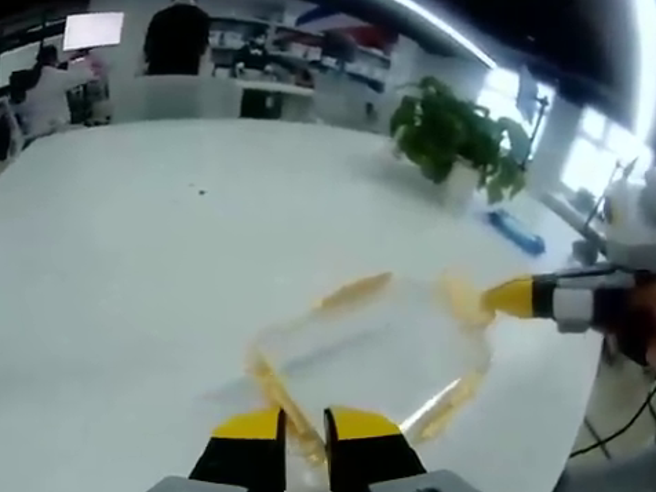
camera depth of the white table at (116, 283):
0.24m
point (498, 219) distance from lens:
0.68m
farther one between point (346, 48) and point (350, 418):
Point (346, 48)
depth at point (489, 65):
4.03m
